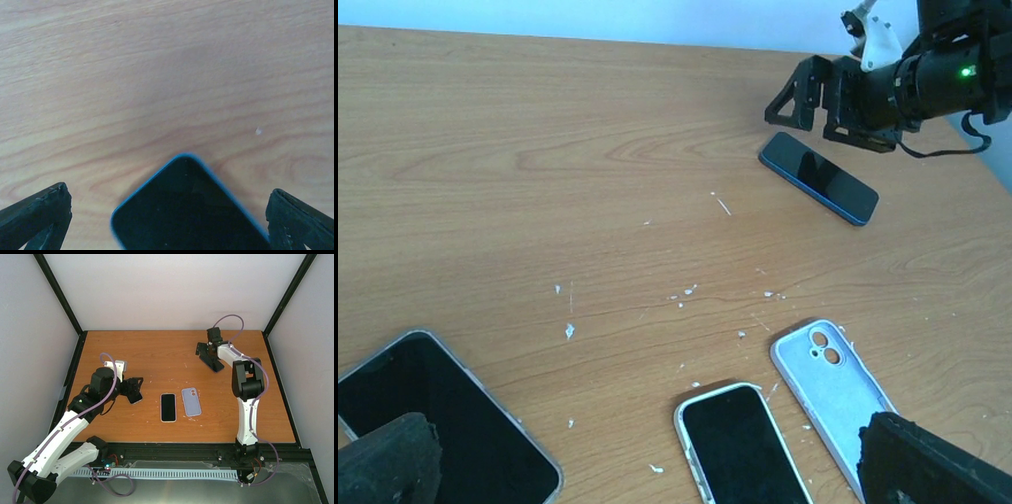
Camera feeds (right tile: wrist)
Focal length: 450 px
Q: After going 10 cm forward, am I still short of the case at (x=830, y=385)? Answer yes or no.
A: Yes.
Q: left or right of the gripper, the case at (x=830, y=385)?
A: I'm going with right.
